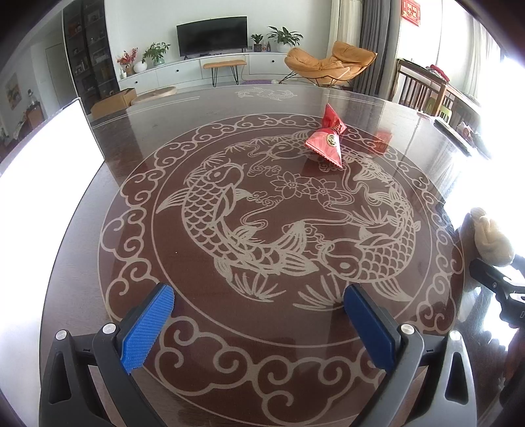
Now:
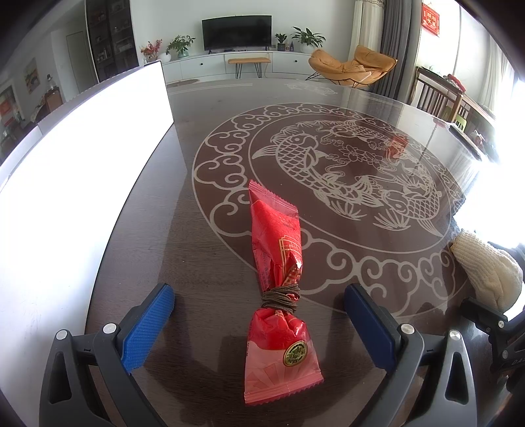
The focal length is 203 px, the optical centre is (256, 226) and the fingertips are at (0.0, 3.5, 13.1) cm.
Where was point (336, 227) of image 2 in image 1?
[233, 317]
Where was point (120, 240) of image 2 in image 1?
[49, 312]
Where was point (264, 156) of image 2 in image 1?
[170, 207]
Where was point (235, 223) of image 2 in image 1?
[126, 305]
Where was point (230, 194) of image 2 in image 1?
[125, 268]
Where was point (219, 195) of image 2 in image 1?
[116, 268]
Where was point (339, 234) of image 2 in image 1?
[236, 326]
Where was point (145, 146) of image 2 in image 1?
[67, 202]
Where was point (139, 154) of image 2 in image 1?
[58, 212]
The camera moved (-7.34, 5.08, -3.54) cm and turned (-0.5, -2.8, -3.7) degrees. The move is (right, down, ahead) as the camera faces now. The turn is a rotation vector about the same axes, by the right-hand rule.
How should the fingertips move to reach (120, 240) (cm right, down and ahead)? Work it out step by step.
In image 1: (49, 312)
Lens distortion: too large to triangulate
Depth ≈ 14.3 cm
Right of the camera ≈ -11.5 cm
Down from the camera ≈ 1.1 cm
From the fingertips = (right, down, depth) - fingertips = (-11.5, 1.1, 14.3) - (0.0, 3.5, 13.1) = (-11.5, -2.4, 1.2) cm
Between the fingers? no
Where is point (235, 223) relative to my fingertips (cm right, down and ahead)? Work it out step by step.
In image 1: (126, 305)
Lens distortion: too large to triangulate
Depth ≈ 15.1 cm
Right of the camera = (x - centre x) × depth / focal length = (235 - 256) × 15.1 / 203 = -1.6 cm
Down from the camera = (y - centre y) × depth / focal length = (223 - 226) × 15.1 / 203 = -0.2 cm
From the fingertips = (right, down, depth) - fingertips = (-1.6, -0.2, 15.1) - (0.0, 3.5, 13.1) = (-1.6, -3.7, 2.0) cm
Between the fingers? no
